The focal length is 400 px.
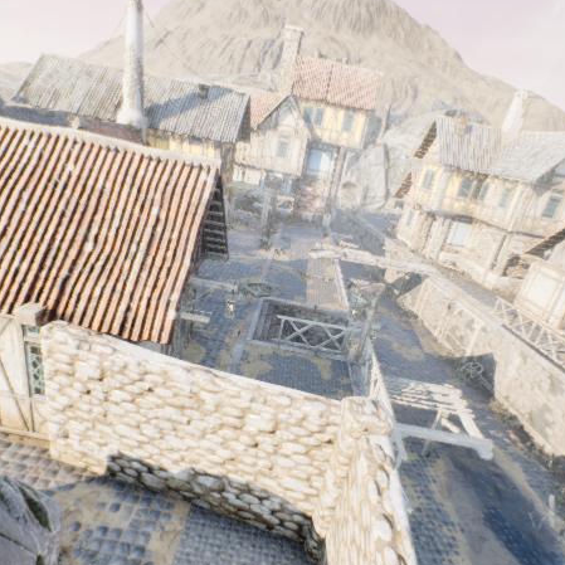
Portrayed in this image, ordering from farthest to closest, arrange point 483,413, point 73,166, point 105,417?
point 483,413 → point 73,166 → point 105,417

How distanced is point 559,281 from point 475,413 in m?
9.39

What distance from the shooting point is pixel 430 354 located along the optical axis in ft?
78.6

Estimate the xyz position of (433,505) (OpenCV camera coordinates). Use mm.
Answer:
(5056, 7467, 12699)

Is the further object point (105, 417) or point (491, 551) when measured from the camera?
point (491, 551)

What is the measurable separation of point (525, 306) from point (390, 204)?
156 feet

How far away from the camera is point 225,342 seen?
13956mm

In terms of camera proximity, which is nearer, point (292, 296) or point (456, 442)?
point (456, 442)

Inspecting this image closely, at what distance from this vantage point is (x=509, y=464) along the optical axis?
15.4 m

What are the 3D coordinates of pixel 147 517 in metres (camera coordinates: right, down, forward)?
(-2.52, 4.40, 7.04)

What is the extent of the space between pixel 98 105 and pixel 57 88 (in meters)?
2.94

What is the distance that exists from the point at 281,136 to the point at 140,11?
14506 millimetres

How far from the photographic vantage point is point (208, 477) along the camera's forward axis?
7213 mm

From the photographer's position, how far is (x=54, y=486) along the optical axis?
7337mm

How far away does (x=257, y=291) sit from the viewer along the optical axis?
19.2 m

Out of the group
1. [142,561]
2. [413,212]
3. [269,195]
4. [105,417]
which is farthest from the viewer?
[413,212]

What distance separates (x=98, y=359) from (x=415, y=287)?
27158 mm

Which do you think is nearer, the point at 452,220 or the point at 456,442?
the point at 456,442

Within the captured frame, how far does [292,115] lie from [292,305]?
73.1ft

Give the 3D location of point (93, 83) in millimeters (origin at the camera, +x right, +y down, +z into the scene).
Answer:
(-11903, -12324, 27006)

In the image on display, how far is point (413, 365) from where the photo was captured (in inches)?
871

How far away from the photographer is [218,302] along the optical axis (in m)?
17.2

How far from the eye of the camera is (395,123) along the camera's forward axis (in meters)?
73.0
